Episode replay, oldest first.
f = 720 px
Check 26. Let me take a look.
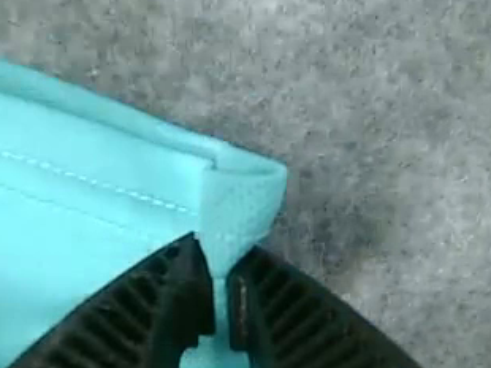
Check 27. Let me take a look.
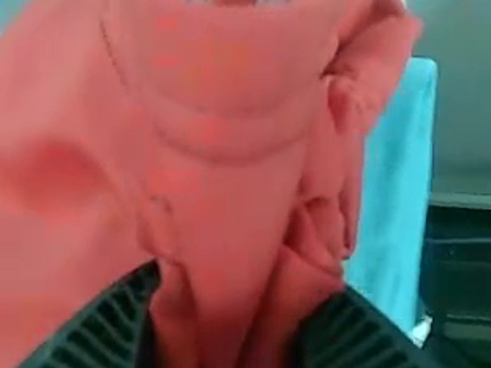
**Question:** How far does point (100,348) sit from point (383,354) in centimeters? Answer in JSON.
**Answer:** {"estimate_cm": 3.9}

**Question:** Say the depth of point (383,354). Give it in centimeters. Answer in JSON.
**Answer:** {"estimate_cm": 10.1}

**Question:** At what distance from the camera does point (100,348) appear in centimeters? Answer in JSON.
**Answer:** {"estimate_cm": 10.2}

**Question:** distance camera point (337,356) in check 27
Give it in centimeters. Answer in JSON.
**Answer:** {"estimate_cm": 10.3}

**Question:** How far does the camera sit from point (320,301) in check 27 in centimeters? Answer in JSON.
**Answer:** {"estimate_cm": 11.6}

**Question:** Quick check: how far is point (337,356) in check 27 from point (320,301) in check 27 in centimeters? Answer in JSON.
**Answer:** {"estimate_cm": 1.4}

